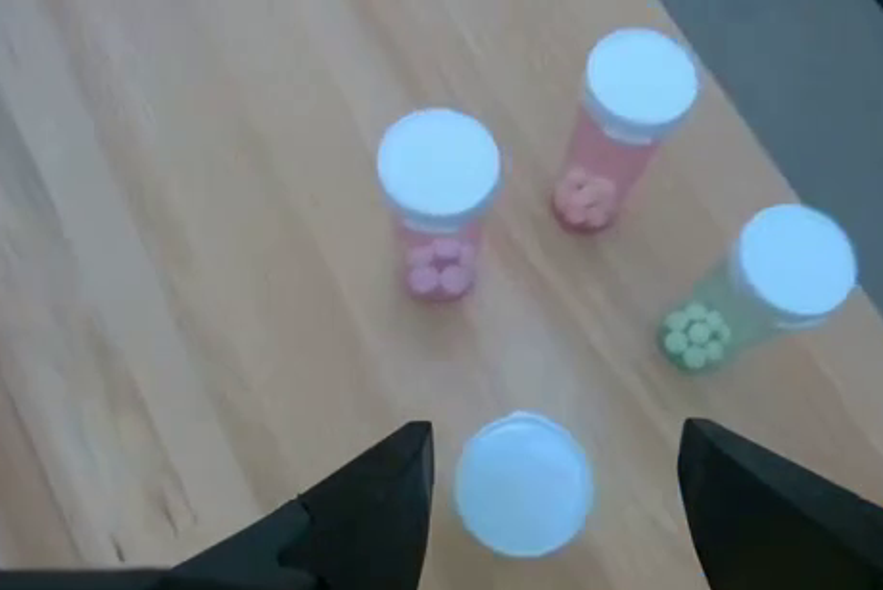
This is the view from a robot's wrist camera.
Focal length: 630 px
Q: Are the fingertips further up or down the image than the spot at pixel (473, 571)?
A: Up.
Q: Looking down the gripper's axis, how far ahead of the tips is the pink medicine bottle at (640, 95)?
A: 5.8 centimeters.
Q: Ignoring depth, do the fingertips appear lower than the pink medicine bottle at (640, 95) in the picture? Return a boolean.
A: True.
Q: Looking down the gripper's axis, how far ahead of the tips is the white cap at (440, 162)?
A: 4.2 centimeters.
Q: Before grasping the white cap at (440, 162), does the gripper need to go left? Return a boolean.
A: True
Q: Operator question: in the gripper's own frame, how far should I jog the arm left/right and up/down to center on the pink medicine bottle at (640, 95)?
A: Right 2.1 centimeters and up 5.8 centimeters.
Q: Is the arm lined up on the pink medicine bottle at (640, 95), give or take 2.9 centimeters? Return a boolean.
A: False
